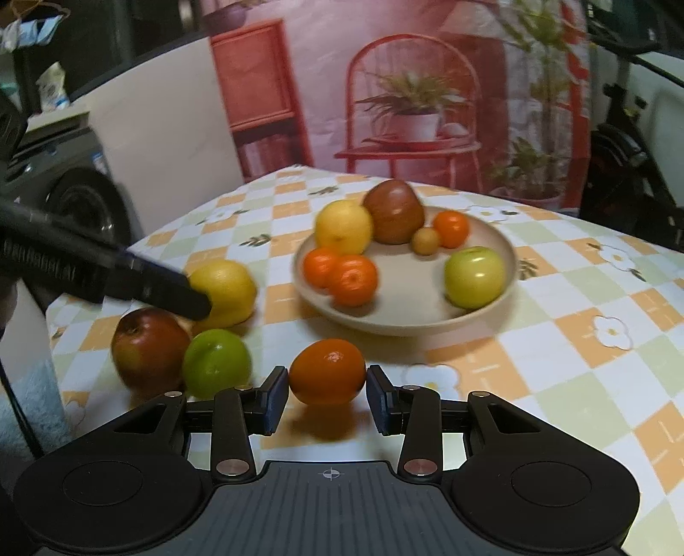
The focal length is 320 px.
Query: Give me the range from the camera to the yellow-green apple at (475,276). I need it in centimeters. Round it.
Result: It's roughly 20cm from the lens.
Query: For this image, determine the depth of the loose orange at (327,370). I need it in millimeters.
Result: It's 136mm away.
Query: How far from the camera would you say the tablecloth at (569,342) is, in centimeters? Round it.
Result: I'd estimate 18cm.
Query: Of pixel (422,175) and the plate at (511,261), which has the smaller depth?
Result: The plate at (511,261) sits closer.
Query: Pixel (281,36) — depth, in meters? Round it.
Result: Close to 0.62m.
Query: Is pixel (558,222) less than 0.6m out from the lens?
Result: Yes
